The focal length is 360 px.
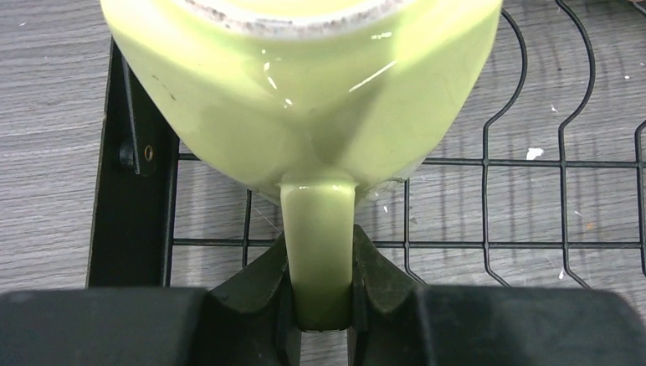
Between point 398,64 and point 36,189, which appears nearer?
point 398,64

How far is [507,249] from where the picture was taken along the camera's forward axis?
0.179 metres

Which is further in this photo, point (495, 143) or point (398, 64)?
point (495, 143)

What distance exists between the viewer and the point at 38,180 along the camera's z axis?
0.600ft

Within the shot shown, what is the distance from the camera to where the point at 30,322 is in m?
0.033

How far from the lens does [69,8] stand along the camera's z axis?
0.635 ft

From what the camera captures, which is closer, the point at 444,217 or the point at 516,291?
the point at 516,291

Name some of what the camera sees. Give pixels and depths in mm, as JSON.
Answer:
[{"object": "pale green cup", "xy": [310, 96], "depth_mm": 76}]

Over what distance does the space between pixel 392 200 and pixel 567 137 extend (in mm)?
99

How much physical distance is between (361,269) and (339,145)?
3.5 centimetres

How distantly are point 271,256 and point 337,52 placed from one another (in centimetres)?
6.1

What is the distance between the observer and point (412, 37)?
0.245 feet

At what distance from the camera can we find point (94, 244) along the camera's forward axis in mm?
106

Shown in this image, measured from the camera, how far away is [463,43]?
7.9cm

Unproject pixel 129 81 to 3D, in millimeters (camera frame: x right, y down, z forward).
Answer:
(-59, -31, 112)

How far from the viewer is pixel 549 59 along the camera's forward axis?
191 millimetres

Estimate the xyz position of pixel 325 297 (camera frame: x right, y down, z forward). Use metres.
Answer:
(0.001, 0.031, 0.098)

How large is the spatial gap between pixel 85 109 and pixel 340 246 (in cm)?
16.7
